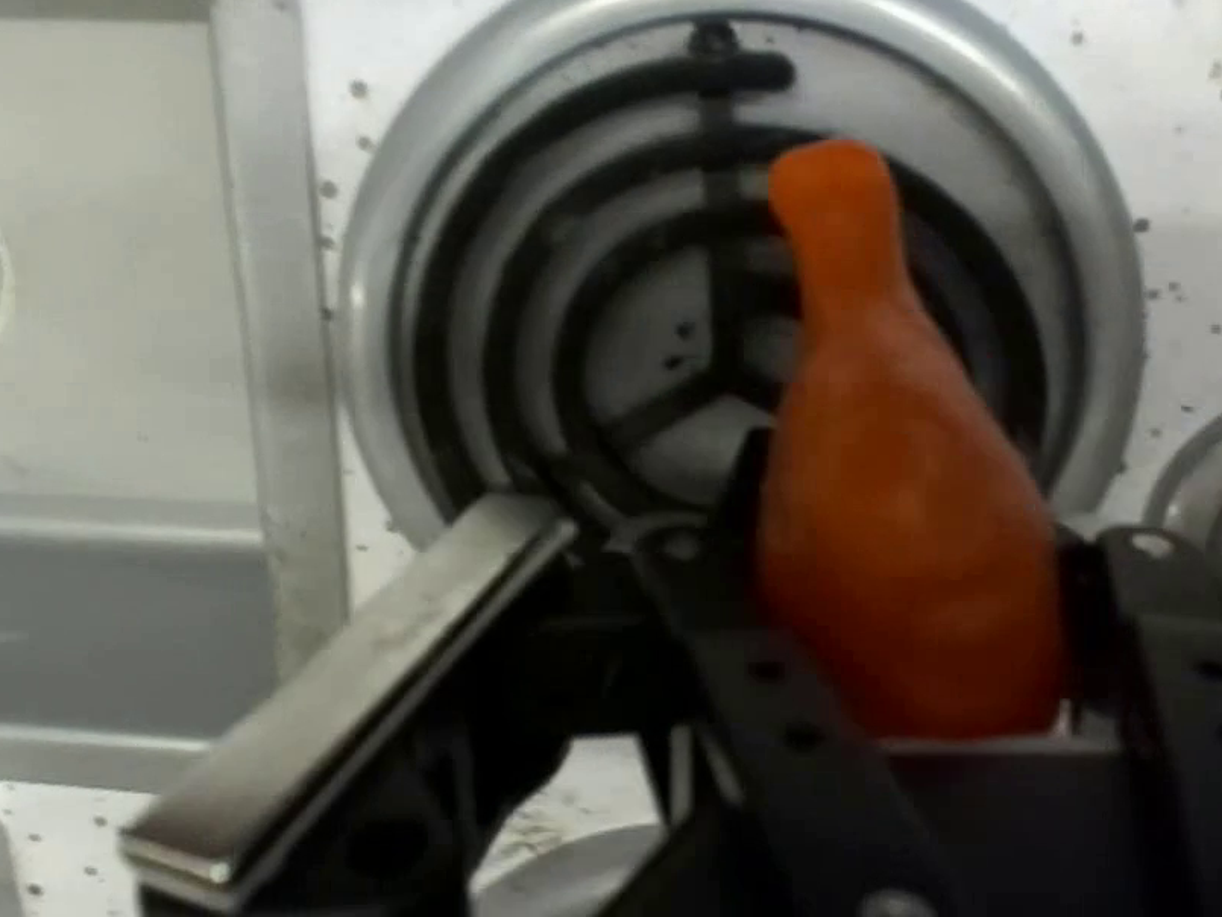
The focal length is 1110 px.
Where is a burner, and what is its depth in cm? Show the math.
Pixel: (568, 337)
Edges: (349, 251), (1122, 212)
Apparent size = √((1122 − 349)² + (251 − 212)²) = 774 px
True size ≈ 11.5 cm
Distance from the camera = focal length × true size / apparent size = 1110 × 11.5 / 774 = 16.5 cm
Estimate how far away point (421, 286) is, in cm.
17.5
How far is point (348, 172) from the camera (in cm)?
18.1
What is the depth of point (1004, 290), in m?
0.158
